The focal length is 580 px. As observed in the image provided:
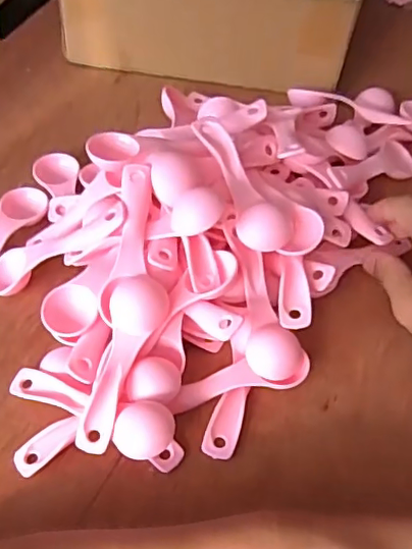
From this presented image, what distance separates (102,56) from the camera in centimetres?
60.7

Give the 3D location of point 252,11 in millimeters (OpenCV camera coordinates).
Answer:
(36, -210, 549)

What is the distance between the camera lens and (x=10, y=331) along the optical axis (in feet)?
1.290

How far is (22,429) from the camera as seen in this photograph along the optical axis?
340 mm

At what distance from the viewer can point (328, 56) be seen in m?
0.576

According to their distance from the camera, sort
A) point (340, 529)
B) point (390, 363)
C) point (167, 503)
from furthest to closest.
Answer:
point (390, 363), point (167, 503), point (340, 529)

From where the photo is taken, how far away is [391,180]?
52.2 cm

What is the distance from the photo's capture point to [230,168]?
0.419 m

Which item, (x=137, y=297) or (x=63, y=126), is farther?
(x=63, y=126)

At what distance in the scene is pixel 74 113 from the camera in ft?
1.843

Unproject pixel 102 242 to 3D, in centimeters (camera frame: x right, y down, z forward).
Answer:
(-6.9, -1.8, 39.0)

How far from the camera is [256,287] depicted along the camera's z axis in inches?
15.21

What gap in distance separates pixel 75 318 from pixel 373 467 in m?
0.206

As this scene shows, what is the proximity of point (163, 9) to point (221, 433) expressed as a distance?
1.261ft

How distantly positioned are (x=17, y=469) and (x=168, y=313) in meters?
0.132

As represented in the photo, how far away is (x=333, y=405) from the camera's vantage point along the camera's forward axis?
1.206ft

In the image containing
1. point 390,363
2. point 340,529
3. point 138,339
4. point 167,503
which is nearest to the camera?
point 340,529

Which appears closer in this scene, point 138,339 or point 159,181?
point 138,339

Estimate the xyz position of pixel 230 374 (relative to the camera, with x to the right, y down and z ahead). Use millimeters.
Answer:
(16, 65, 364)

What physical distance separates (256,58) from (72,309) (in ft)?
1.064

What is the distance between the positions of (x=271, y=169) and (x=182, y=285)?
0.477 ft

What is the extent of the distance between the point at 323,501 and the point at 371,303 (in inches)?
6.05
